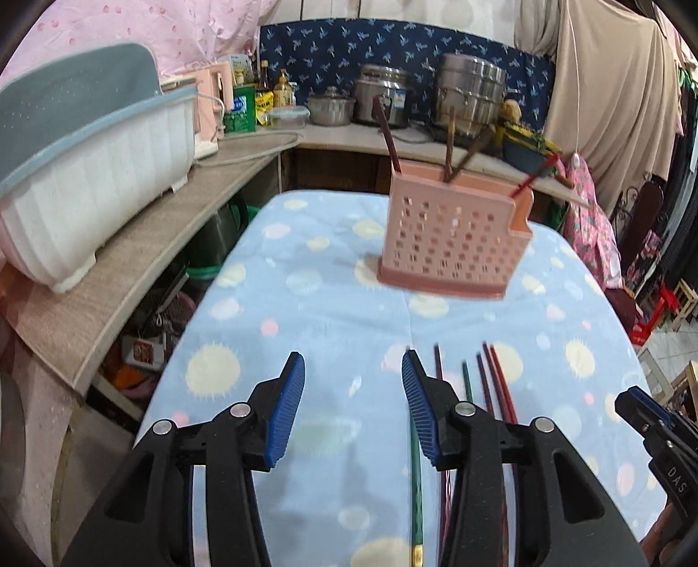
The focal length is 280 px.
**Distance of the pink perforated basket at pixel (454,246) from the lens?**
~29.7 cm

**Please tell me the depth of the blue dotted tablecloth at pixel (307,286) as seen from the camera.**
~34.1 cm

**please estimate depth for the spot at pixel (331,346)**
~28.0 cm

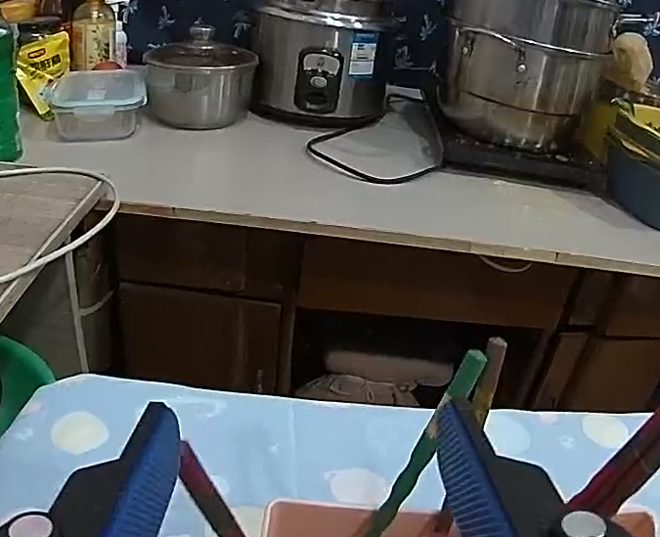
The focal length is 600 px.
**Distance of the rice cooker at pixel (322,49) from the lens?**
~89.6 cm

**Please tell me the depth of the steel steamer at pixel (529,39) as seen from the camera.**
~79.1 cm

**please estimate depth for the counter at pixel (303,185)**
~78.8 cm

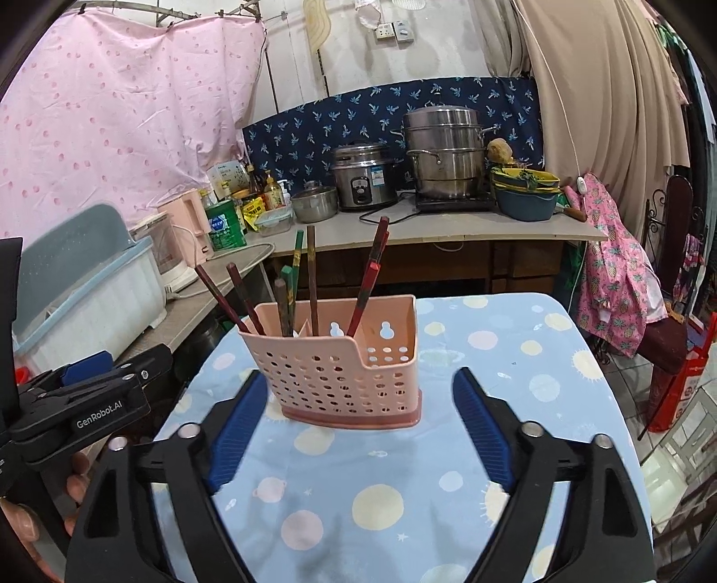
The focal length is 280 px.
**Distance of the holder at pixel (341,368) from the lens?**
~26.8 cm

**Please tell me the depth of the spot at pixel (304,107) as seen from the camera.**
~105.0 cm

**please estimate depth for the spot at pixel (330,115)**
~106.0 cm

